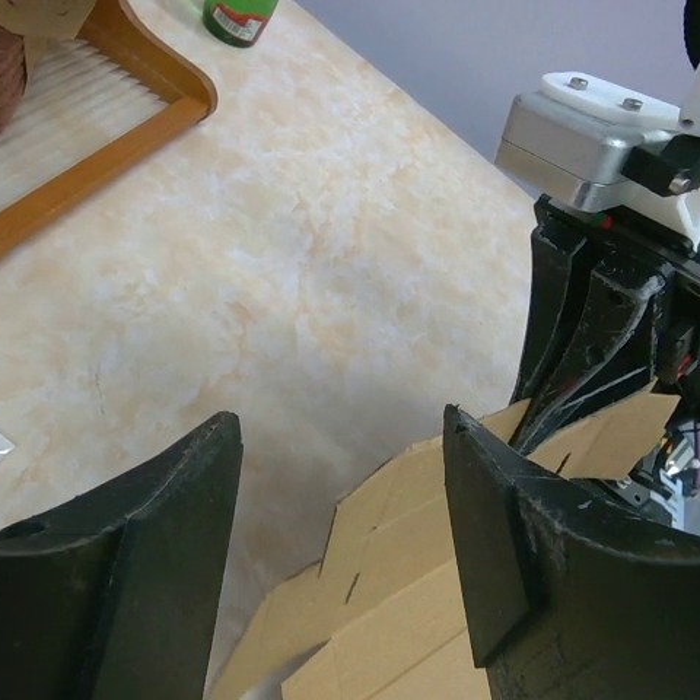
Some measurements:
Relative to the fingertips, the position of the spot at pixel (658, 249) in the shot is higher.
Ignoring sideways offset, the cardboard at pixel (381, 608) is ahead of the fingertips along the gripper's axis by 1.8 centimeters.
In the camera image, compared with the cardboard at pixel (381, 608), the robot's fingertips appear higher.
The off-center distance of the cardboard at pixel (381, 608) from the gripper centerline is 2.6 centimeters right.
